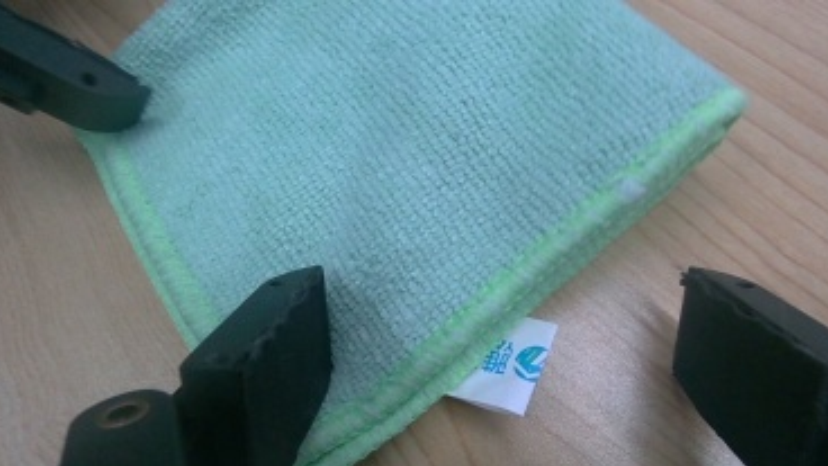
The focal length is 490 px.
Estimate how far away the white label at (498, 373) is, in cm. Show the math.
Real size ≈ 1.7 cm
Edge pixels: (484, 408), (520, 323)
Apparent size = √((520 - 484)² + (408 - 323)²) = 92 px
Depth = focal length · real size / apparent size = 490 · 1.7 / 92 = 9.1 cm
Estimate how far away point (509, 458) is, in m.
0.099
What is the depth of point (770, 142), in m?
0.124
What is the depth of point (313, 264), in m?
0.095
